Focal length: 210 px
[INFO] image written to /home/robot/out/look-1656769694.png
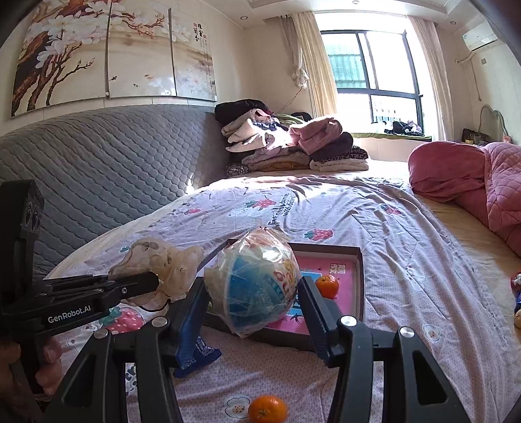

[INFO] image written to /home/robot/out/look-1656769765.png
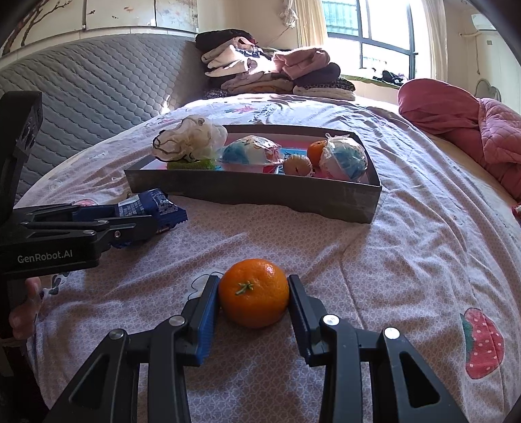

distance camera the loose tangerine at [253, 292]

Close to 9 cm.

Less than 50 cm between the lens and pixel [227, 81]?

No

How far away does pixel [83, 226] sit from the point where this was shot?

About 9 cm.

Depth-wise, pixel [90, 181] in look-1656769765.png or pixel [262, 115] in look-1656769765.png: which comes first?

Pixel [90, 181] in look-1656769765.png is closer.

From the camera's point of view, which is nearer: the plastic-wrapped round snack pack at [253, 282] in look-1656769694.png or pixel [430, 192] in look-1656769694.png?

The plastic-wrapped round snack pack at [253, 282] in look-1656769694.png, by the look of it.

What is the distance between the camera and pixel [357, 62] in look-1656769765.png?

Roughly 236 cm.

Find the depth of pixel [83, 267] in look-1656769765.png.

The depth is 8 cm.

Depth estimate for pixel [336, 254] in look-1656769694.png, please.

Maybe 40 cm.

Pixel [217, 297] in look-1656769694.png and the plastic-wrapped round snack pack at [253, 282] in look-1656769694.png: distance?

I get 2 cm.

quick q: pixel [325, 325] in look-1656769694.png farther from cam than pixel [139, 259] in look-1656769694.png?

No

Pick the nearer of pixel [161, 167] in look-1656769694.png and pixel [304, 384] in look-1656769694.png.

Pretty sure it's pixel [304, 384] in look-1656769694.png.

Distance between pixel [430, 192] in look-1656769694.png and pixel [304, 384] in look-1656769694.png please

It's about 81 cm.

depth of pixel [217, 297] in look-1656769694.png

About 10 cm from the camera.

